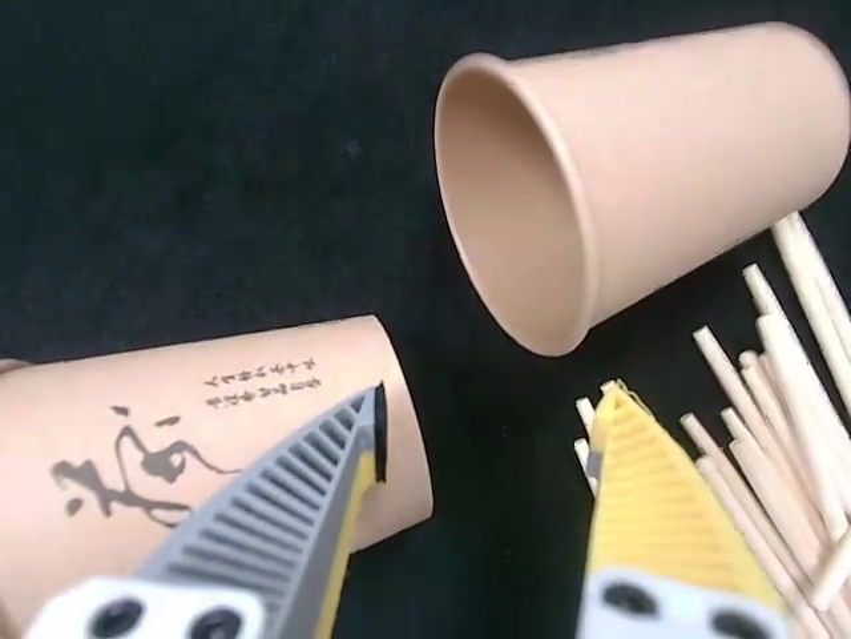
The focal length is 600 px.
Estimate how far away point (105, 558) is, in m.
0.10
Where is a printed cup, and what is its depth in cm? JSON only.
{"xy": [201, 426], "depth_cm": 11.2}
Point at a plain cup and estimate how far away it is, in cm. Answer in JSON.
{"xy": [638, 173], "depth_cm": 11.6}
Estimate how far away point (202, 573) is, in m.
0.08
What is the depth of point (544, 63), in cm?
12.0
